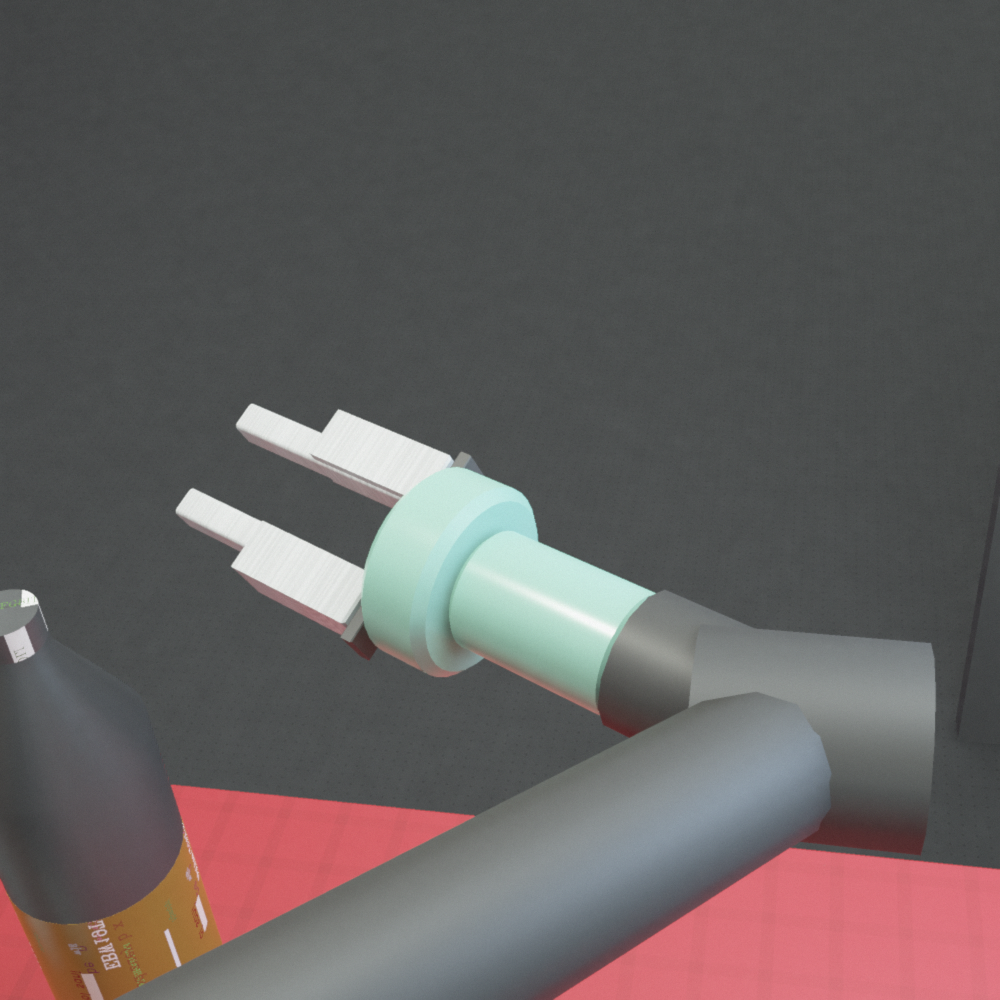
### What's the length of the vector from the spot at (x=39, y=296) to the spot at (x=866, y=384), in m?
1.83 metres

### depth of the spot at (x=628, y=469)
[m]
2.59 metres

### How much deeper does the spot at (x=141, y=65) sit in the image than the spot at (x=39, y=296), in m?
1.10 metres

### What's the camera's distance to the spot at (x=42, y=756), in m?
0.62 metres

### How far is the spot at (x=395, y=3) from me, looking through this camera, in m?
4.63 metres

